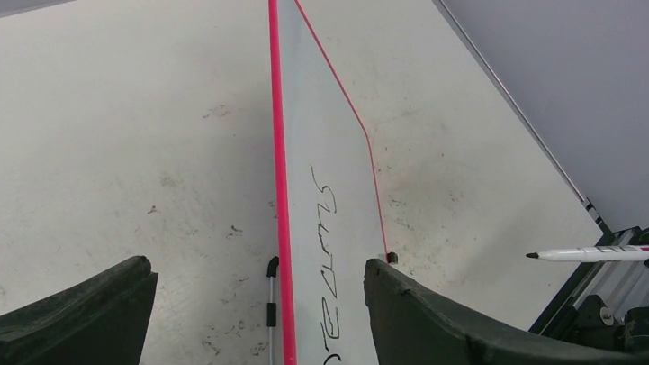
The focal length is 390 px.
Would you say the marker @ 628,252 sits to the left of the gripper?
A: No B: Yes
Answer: A
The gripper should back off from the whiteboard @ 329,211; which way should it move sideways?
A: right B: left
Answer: B
